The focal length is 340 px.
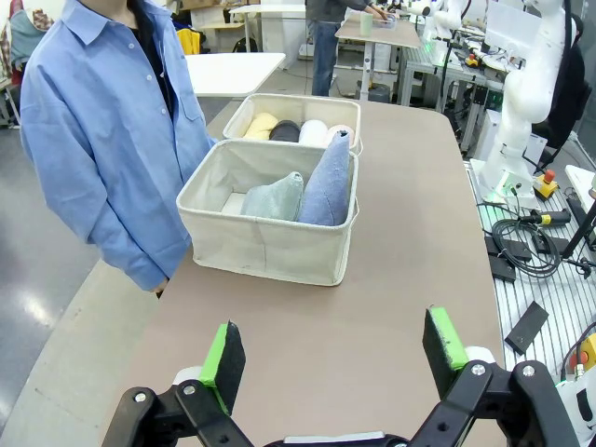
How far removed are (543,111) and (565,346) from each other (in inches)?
24.11

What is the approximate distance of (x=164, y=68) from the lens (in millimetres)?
610

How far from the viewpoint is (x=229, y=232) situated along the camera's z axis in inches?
20.63

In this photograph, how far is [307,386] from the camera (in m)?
0.448

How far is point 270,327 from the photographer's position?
1.697 feet

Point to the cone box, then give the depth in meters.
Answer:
[269, 247], 0.530 meters

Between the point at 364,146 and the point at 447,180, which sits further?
the point at 364,146

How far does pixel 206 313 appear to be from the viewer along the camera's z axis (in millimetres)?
532

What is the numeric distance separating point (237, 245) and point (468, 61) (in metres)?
2.474

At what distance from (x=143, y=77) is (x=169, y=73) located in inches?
2.55

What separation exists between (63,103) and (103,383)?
1262 millimetres

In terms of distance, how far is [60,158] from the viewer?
0.495 metres

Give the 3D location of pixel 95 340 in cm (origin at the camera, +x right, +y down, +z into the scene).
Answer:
(-97.7, 54.5, 137.1)

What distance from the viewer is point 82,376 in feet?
4.021

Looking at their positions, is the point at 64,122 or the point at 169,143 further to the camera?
the point at 169,143

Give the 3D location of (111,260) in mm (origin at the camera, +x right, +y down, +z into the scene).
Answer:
(-427, 74, 694)

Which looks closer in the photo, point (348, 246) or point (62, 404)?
point (348, 246)

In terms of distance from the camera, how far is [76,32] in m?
0.428
